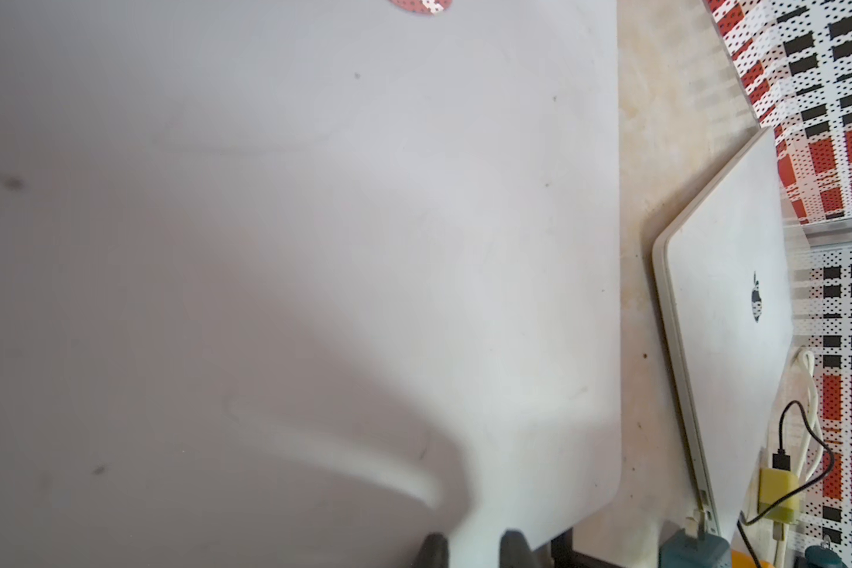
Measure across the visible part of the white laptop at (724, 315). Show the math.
True span: about 21.9 cm
Opposite edges: (712, 180), (743, 503)
Span in the image = sqrt((743 - 712)^2 + (503 - 180)^2) = 324 px
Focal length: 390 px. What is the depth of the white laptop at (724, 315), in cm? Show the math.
Depth = focal length * true span / span in the image = 390 * 21.9 / 324 = 26.4 cm
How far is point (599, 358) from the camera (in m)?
0.149
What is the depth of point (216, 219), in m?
0.065
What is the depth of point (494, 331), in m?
0.109
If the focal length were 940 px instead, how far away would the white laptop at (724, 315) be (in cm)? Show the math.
Depth = focal length * true span / span in the image = 940 * 21.9 / 324 = 63.5 cm
